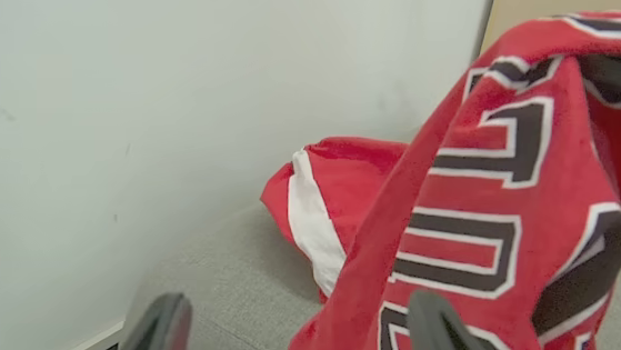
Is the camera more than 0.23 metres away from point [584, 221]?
No
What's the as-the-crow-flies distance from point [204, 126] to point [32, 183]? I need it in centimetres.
About 29 centimetres
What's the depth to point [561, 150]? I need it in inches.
About 6 inches
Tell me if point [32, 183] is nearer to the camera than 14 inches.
No
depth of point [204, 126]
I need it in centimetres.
About 86 centimetres
